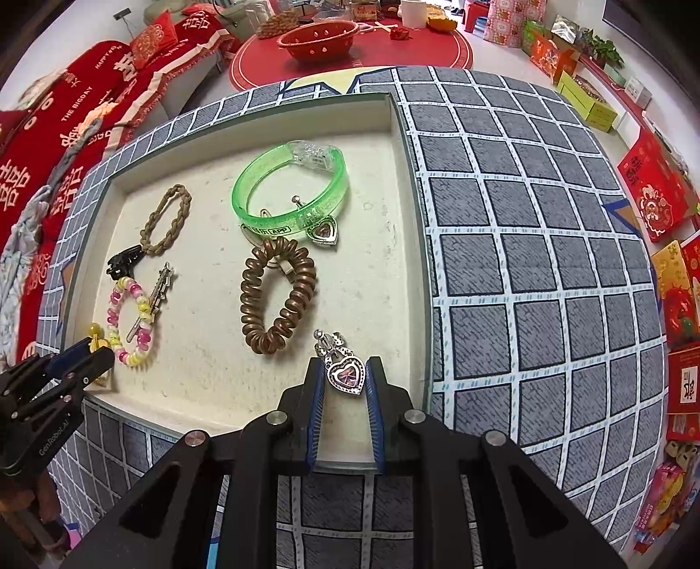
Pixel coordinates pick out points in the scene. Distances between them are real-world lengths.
The straight-line distance between pixel (383, 164) and pixel (260, 264) is 10.1 centimeters.
The z-distance from the camera to pixel (383, 164) is 16.0 centimeters.
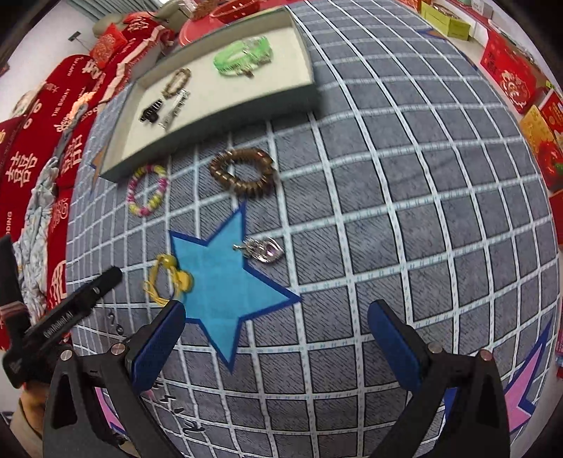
The straight-line distance between pixel (209, 356) and pixel (254, 156) is 17.0 centimeters.
The z-distance from the camera to pixel (239, 168) is 17.6 centimeters.
